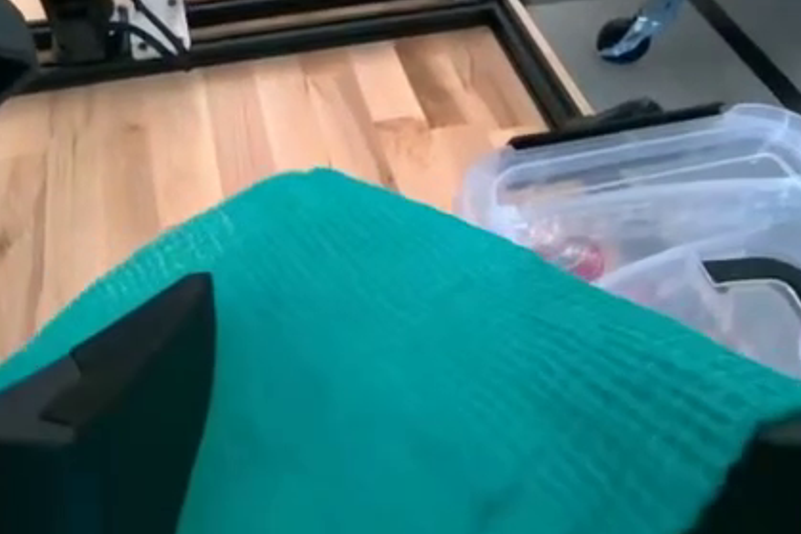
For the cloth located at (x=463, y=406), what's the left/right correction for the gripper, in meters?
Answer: right: 0.014 meters
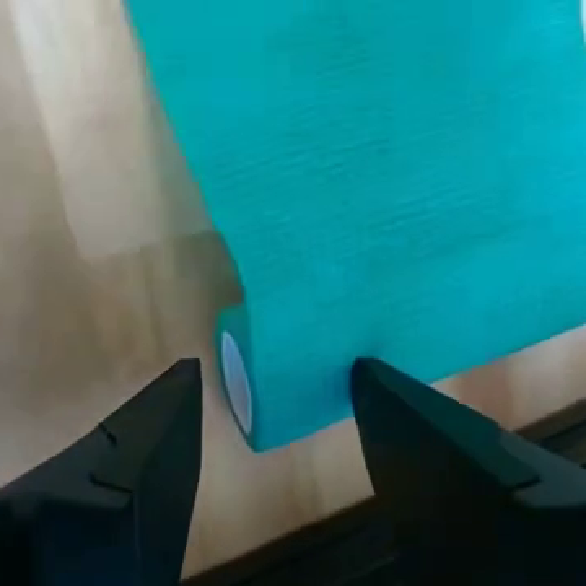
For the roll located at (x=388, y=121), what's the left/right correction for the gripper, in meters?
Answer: right: 0.021 meters
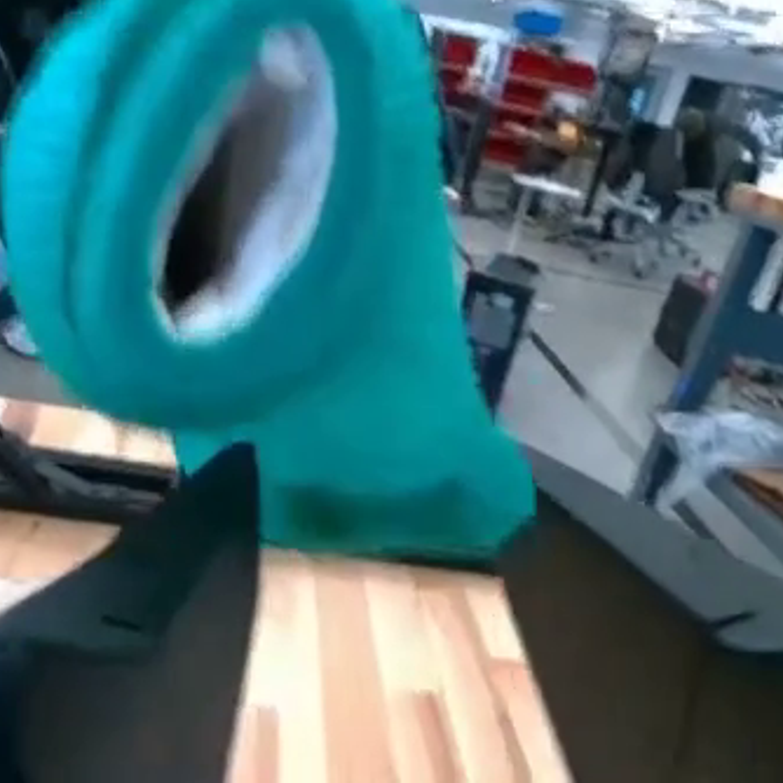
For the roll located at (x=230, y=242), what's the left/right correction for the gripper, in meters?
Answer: left: 0.018 meters
